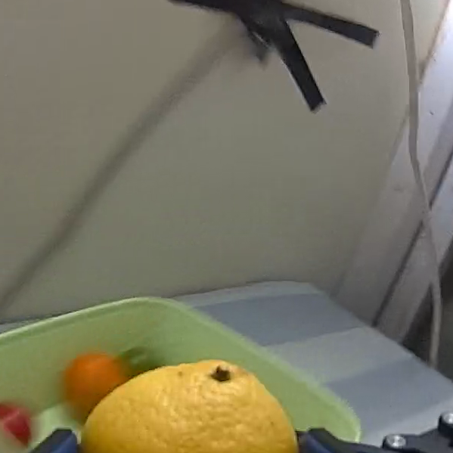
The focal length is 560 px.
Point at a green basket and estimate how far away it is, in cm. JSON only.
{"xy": [19, 364], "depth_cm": 30.2}
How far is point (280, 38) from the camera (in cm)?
40.2
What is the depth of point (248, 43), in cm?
39.4
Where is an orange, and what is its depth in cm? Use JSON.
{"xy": [91, 375], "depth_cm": 31.1}
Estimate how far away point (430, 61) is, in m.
0.529
